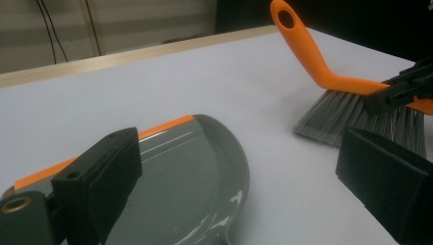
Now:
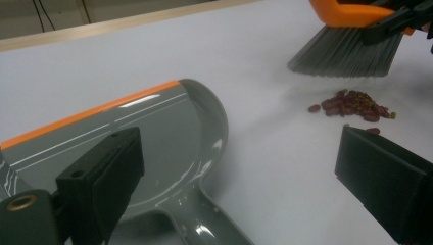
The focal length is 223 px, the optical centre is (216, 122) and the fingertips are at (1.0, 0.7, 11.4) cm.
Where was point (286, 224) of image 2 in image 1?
out of view
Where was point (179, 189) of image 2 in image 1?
[200, 236]
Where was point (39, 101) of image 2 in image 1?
[53, 137]
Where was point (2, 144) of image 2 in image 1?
[17, 183]
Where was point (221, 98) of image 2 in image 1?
[239, 140]
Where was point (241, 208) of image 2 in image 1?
out of view
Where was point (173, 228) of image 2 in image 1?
out of view
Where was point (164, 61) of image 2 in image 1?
[178, 95]
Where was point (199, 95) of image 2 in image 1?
[215, 133]
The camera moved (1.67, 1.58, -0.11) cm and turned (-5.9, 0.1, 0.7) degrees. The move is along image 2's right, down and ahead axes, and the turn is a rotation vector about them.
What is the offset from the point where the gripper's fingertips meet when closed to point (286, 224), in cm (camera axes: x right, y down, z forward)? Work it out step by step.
Same point in image 1: out of view, so can't triangulate
Estimated depth: about 16.3 cm
Right of the camera = (x - centre x) * depth / focal length = (286 - 216) * 16.3 / 223 = 5.1 cm
Down from the camera = (y - centre y) * depth / focal length = (224 - 122) * 16.3 / 223 = 7.5 cm
Offset = (right, down, depth) - fingertips = (5.1, 7.5, 16.3) - (1.0, 0.7, 11.4) = (4.1, 6.8, 4.9) cm
Between the fingers? no
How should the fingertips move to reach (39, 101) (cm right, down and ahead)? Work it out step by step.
Same point in image 1: (53, 137)
Lens distortion: small
Without the rotation = (53, 137) rotated by (5.9, -0.1, -0.7) degrees = (53, 116)
Parallax in y = 116 - 101 = 15 px
Pixels from centre = 116 - 122 = -6 px
Depth = (focal length * move down - pixels from centre * move ahead) / parallax = (223 * 1.58 - (-6) * (-0.11)) / 15 = (352.34 - 0.66) / 15 = 351.68 / 15 = 23.4 cm
Right of the camera: about -18.9 cm
Down from the camera: about -2.3 cm
Offset = (right, down, depth) - fingertips = (-18.9, -2.3, 23.4) - (1.0, 0.7, 11.4) = (-19.9, -3.0, 12.0) cm
Between the fingers? no
